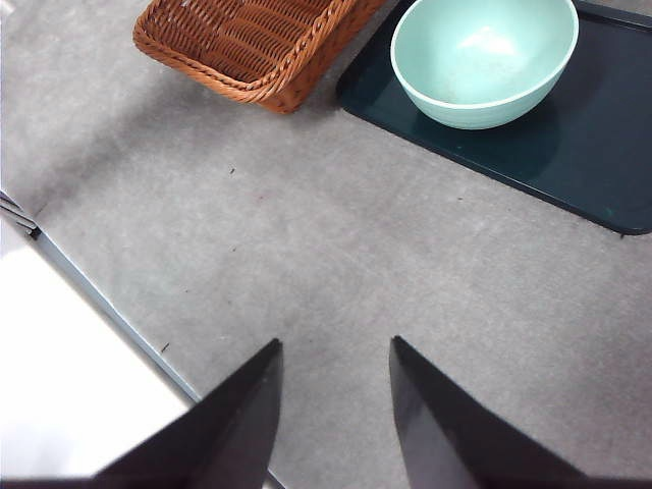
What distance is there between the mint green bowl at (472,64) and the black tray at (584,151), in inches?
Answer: 4.4 in
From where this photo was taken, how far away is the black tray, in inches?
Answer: 12.4 in
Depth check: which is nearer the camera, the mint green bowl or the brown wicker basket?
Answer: The mint green bowl
